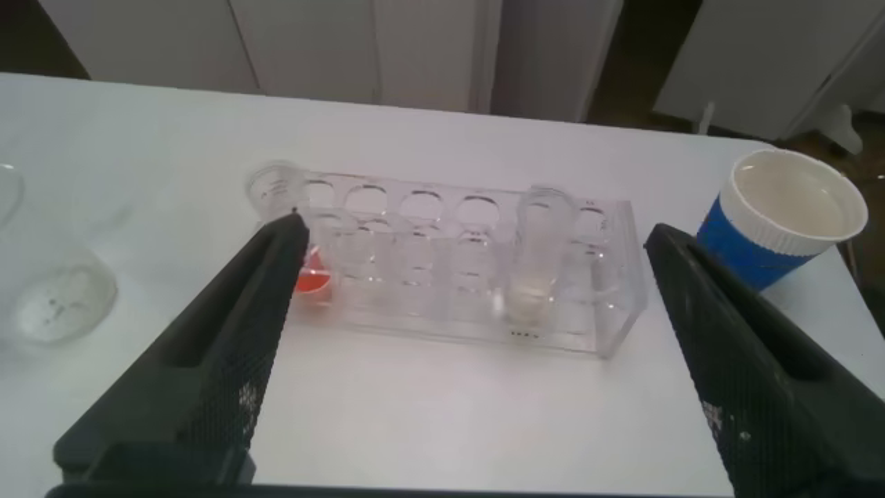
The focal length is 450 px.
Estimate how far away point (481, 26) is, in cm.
88.5
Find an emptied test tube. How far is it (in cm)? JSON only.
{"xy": [545, 212], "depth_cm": 22.9}
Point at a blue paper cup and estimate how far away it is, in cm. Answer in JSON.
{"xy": [788, 209], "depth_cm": 28.3}
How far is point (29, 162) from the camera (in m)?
0.399
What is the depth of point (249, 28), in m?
1.262
